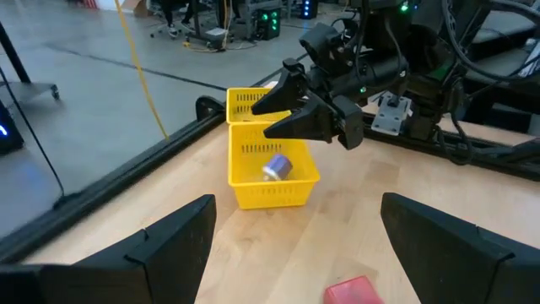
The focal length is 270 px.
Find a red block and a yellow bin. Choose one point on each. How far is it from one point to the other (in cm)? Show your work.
Red block: pixel (353, 291), depth ~ 25.3 cm
Yellow bin: pixel (254, 149), depth ~ 46.8 cm
Offset in the image plane ~ 17.3 cm
Depth offset = 46.8 - 25.3 = 21.5 cm
Distance = sqrt(offset in the image plane**2 + depth offset**2) = sqrt(17.3**2 + 21.5**2) = 27.6 cm
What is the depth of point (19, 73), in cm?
259.4
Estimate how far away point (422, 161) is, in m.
0.47
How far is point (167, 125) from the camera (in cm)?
224.9
